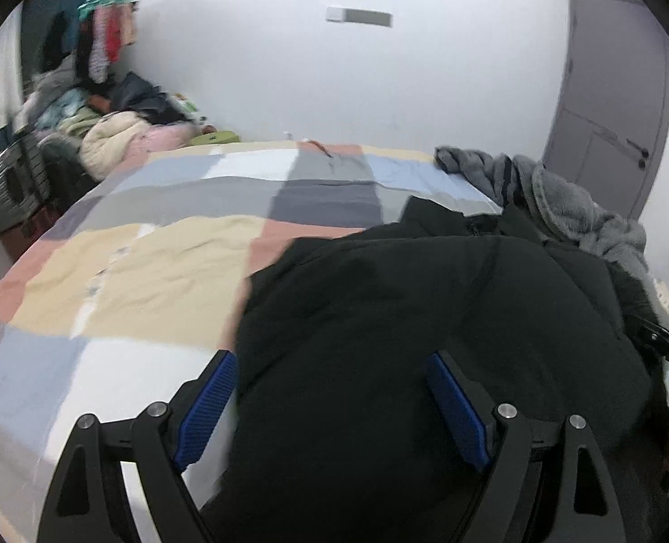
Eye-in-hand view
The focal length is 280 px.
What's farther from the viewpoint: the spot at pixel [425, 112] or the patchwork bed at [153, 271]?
spot at pixel [425, 112]
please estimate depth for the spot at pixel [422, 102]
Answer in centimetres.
130.0
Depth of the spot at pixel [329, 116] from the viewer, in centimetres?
138.0
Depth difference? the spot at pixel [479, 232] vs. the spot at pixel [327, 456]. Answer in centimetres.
23.0
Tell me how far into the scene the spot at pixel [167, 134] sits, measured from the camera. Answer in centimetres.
107.2
